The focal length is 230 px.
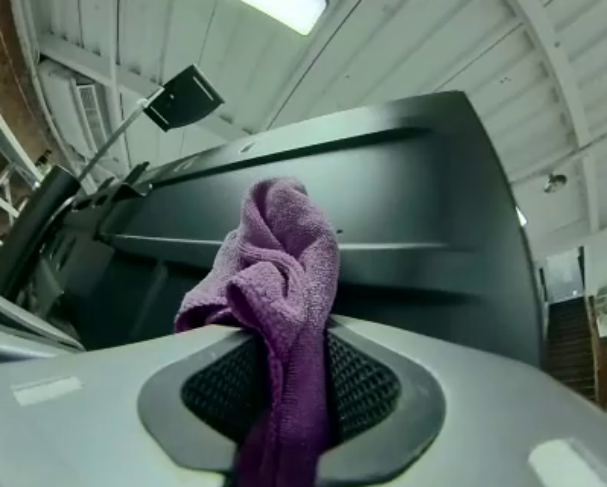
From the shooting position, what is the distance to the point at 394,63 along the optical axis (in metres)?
1.072

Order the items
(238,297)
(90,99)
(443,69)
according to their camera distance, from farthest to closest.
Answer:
(90,99) → (443,69) → (238,297)

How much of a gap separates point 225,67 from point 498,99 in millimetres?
1925

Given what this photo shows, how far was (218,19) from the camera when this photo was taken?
0.948 metres

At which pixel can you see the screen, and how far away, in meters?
[387,201], 0.153 meters

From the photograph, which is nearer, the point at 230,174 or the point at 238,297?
the point at 238,297

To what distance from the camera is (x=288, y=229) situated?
113 mm

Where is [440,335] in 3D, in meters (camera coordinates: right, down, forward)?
(0.066, 0.047, 0.103)

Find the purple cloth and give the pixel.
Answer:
(273, 292)

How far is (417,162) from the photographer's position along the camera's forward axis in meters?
0.161

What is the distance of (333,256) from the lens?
106 mm

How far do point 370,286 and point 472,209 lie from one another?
8.5cm

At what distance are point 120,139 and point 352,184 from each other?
3.333 metres

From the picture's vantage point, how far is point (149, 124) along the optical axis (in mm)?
1916

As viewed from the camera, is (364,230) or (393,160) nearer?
(364,230)

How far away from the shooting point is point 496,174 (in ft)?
0.473

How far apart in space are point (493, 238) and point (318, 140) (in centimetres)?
17.6

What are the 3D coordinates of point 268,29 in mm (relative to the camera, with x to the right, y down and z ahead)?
(-206, -1270, 1004)

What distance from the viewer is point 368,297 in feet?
0.411
